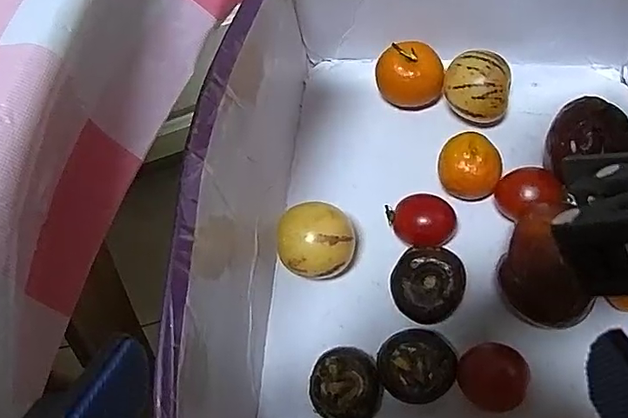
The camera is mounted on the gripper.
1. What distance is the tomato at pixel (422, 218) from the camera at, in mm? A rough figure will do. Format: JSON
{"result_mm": 300}
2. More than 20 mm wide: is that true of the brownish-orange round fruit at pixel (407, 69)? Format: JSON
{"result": true}
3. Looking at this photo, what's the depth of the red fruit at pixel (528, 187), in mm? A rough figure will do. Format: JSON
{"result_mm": 300}
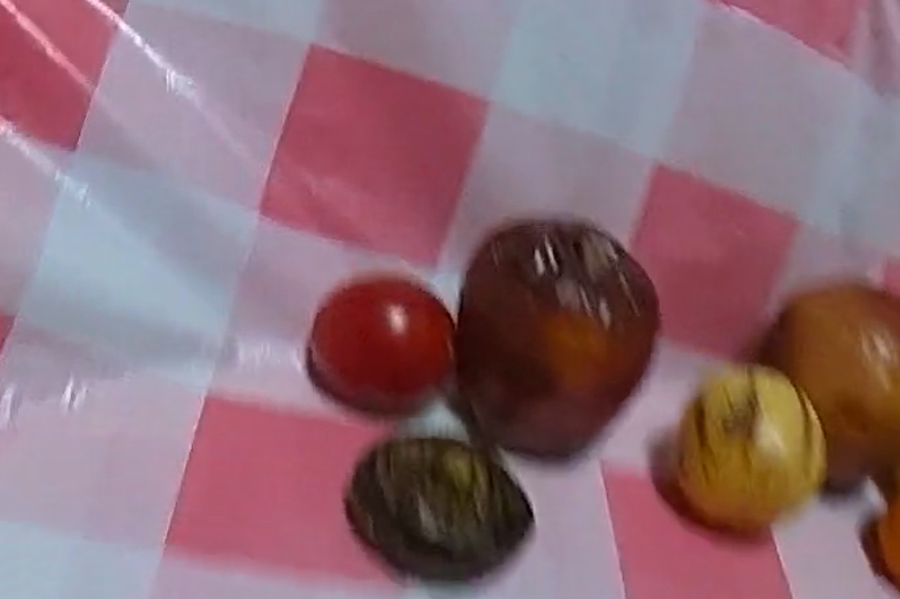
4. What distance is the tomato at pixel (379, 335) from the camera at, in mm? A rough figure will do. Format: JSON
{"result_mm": 215}
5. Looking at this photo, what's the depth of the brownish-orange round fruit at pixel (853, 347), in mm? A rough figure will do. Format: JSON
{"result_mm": 222}
